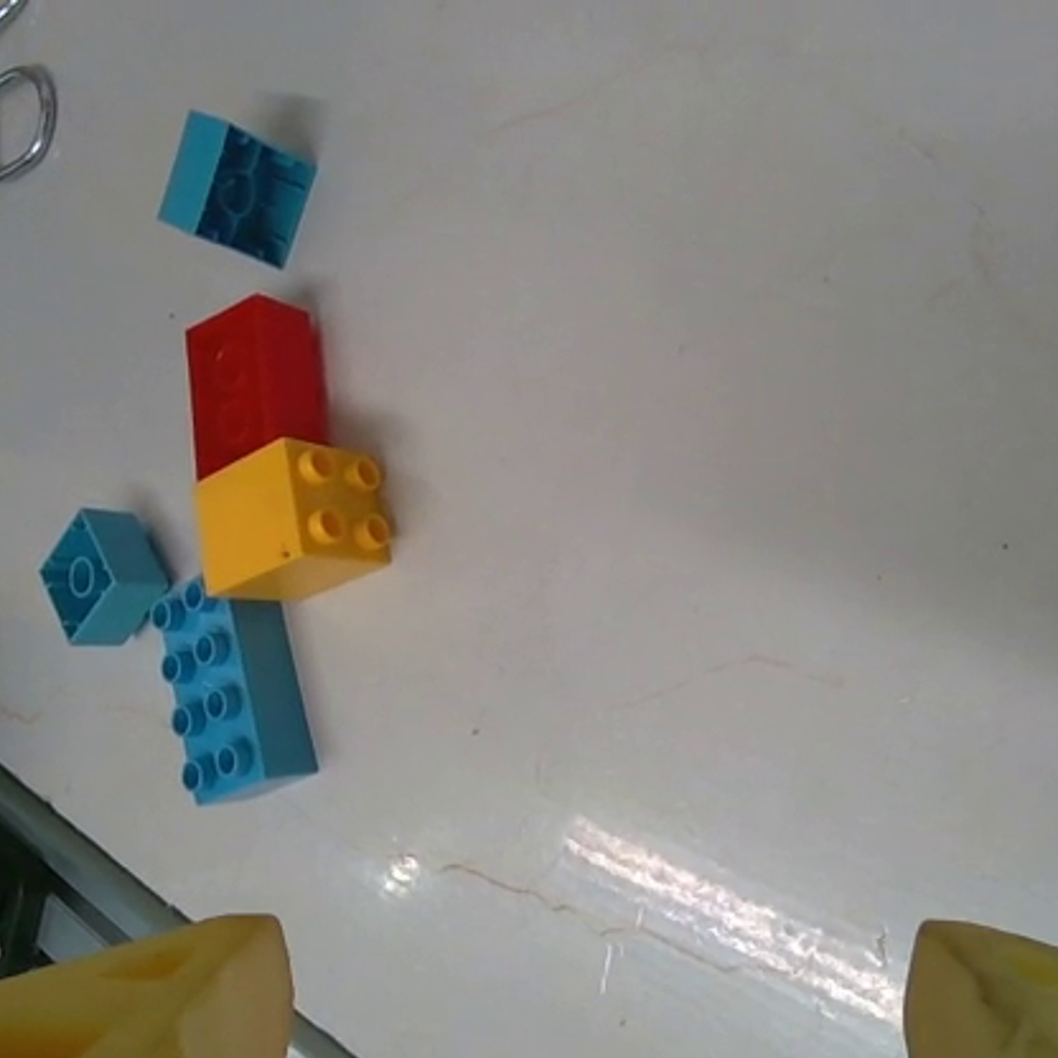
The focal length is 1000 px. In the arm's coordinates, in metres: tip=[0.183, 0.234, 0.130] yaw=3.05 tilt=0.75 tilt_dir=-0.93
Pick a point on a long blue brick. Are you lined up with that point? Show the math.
Long blue brick: at (235, 687)
Spot straight below the gripper: (919, 818)
Error right in the image ≈ -0.181 m
Error up in the image ≈ 0.024 m
Image right, in the arm's axes = (cos(yaw), sin(yaw)) = (cos(3.05), sin(3.05)) = (-0.996, 0.091)
Image up, in the arm's axes = (-sin(yaw), cos(yaw)) = (-0.091, -0.996)
Move = error right × image right + error up × image up = -0.181 × (-0.996, 0.091) + 0.024 × (-0.091, -0.996) = (0.178, -0.040) m
New position = tip + move = (0.183, 0.234) + (0.178, -0.040) = (0.361, 0.194) m
Distance to move = √(0.178² + (-0.040)²) = 0.182 m
Lined up (within 0.02 m)? 0.182 ≥ 0.02, so no
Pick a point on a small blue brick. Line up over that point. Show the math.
Small blue brick: at (237, 186)
Spot straight below the gripper: (919, 818)
Error right in the image ≈ -0.183 m
Error up in the image ≈ 0.167 m
Image right, in the arm's axes = (cos(yaw), sin(yaw)) = (cos(3.05), sin(3.05)) = (-0.996, 0.091)
Image up, in the arm's axes = (-sin(yaw), cos(yaw)) = (-0.091, -0.996)
Move = error right × image right + error up × image up = -0.183 × (-0.996, 0.091) + 0.167 × (-0.091, -0.996) = (0.167, -0.183) m
New position = tip + move = (0.183, 0.234) + (0.167, -0.183) = (0.350, 0.051) m
Distance to move = √(0.167² + (-0.183)²) = 0.248 m
Lined up before the move (within 0.02 m)? 0.248 ≥ 0.02, so no
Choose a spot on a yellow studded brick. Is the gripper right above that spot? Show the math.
Yellow studded brick: at (298, 517)
Spot straight below the gripper: (919, 818)
Error right in the image ≈ -0.143 m
Error up in the image ≈ 0.066 m
Image right, in the arm's axes = (cos(yaw), sin(yaw)) = (cos(3.05), sin(3.05)) = (-0.996, 0.091)
Image up, in the arm's axes = (-sin(yaw), cos(yaw)) = (-0.091, -0.996)
Move = error right × image right + error up × image up = -0.143 × (-0.996, 0.091) + 0.066 × (-0.091, -0.996) = (0.136, -0.079) m
New position = tip + move = (0.183, 0.234) + (0.136, -0.079) = (0.319, 0.155) m
Distance to move = √(0.136² + (-0.079)²) = 0.157 m
Lined up (within 0.02 m)? 0.157 ≥ 0.02, so no
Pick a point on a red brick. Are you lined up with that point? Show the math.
Red brick: at (255, 382)
Spot straight below the gripper: (919, 818)
Error right in the image ≈ -0.170 m
Error up in the image ≈ 0.107 m
Image right, in the arm's axes = (cos(yaw), sin(yaw)) = (cos(3.05), sin(3.05)) = (-0.996, 0.091)
Image up, in the arm's axes = (-sin(yaw), cos(yaw)) = (-0.091, -0.996)
Move = error right × image right + error up × image up = -0.170 × (-0.996, 0.091) + 0.107 × (-0.091, -0.996) = (0.160, -0.122) m
New position = tip + move = (0.183, 0.234) + (0.160, -0.122) = (0.343, 0.112) m
Distance to move = √(0.160² + (-0.122)²) = 0.201 m
Lined up (within 0.02 m)? 0.201 ≥ 0.02, so no
